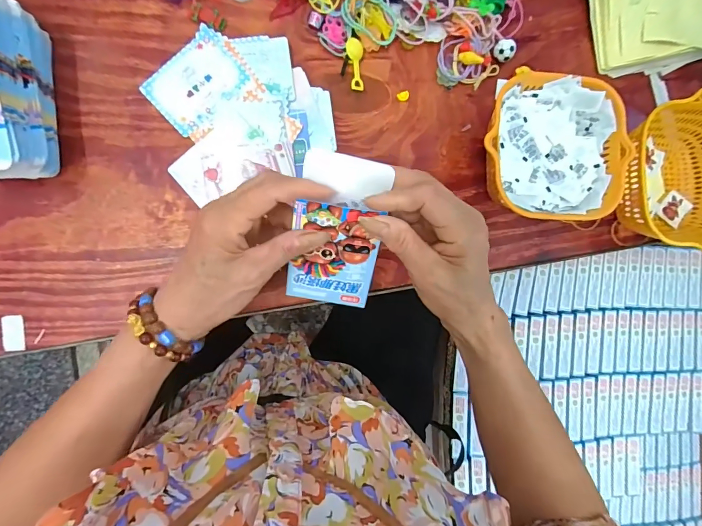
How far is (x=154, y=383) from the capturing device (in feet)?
0.853

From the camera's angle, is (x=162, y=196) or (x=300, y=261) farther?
(x=162, y=196)

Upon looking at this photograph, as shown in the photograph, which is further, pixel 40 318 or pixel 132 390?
pixel 40 318

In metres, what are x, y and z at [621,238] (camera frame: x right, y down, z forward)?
(0.314, -0.028, 0.434)

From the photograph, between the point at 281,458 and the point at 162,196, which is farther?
the point at 162,196

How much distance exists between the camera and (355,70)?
37.9 cm

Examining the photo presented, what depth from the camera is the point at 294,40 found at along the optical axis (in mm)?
375

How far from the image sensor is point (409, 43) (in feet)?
1.268

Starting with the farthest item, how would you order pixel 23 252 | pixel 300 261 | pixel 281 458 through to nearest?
pixel 23 252, pixel 300 261, pixel 281 458

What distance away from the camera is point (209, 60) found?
360 mm

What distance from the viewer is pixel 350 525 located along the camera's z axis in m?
0.196

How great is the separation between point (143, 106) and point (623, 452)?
0.764 meters

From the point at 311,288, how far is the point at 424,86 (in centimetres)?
25.4

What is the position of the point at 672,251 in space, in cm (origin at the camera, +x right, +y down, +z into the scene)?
(47.9, -1.7, 55.7)

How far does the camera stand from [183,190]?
1.190 ft

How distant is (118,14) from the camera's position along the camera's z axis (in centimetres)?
35.4

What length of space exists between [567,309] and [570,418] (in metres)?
0.157

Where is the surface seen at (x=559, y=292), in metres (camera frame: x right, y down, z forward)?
(0.297, 0.042, 0.531)

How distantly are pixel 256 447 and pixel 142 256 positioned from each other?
0.719 ft

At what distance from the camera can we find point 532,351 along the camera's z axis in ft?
1.714

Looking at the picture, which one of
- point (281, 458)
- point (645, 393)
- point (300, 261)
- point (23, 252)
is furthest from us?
point (645, 393)

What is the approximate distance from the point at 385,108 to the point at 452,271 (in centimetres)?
22.1

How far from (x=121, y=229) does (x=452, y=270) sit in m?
0.307
